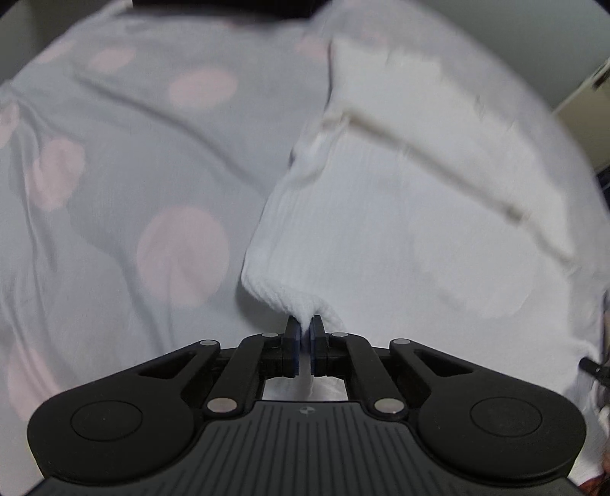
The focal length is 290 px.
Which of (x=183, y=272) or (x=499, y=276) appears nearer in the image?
(x=183, y=272)

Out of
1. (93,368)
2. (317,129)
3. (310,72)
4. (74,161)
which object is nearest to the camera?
(93,368)

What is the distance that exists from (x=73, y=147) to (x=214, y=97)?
150 mm

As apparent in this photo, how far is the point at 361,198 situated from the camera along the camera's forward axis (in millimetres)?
252

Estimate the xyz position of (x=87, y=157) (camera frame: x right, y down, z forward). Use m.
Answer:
(-0.194, -0.087, 0.184)

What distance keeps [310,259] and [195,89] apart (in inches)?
8.42

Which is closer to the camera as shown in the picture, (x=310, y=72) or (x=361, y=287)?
(x=361, y=287)

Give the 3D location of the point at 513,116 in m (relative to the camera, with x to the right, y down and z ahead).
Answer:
(0.537, -0.367, 0.534)

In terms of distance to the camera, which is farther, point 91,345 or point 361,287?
point 361,287

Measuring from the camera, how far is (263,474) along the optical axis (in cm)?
4.1

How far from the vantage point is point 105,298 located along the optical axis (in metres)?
0.159

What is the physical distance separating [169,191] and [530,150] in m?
0.733

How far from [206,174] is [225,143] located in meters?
0.038

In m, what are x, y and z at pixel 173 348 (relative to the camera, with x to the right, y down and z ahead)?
(-0.088, 0.059, 0.165)

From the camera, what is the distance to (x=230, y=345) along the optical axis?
17.8 cm

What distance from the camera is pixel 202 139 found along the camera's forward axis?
224 mm

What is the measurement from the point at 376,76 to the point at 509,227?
0.287 m

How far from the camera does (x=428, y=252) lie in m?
0.255

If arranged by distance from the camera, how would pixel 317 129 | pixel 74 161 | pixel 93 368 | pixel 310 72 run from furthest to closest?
1. pixel 310 72
2. pixel 317 129
3. pixel 74 161
4. pixel 93 368

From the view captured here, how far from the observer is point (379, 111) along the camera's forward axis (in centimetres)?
31.1

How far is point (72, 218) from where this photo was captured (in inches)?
6.54

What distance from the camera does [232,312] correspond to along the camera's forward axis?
18.6cm
